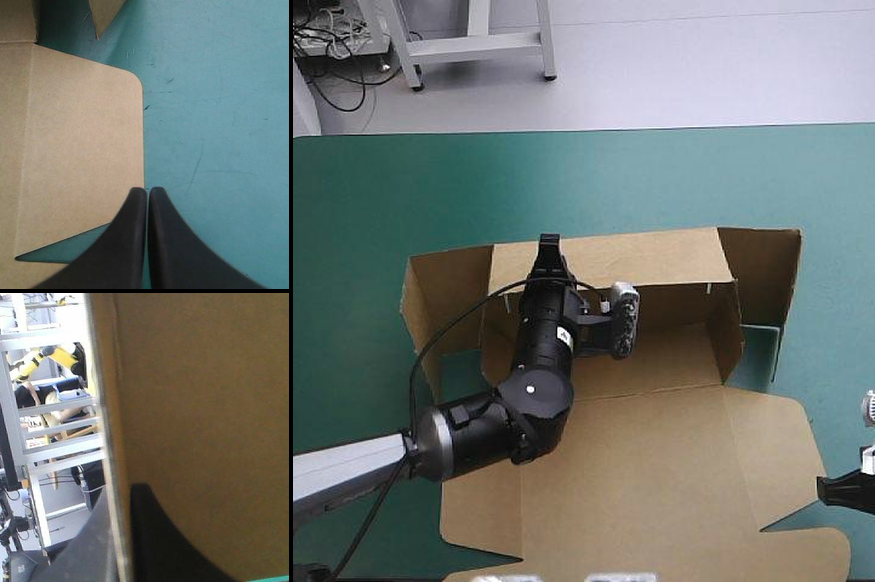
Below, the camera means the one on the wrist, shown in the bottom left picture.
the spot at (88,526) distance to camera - 0.09 m
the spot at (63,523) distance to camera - 3.84 m
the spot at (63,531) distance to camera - 3.78 m
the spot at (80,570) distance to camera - 0.07 m
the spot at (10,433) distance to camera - 1.97 m
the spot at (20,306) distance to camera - 4.52 m
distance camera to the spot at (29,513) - 2.62 m
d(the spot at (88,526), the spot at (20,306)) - 5.02 m
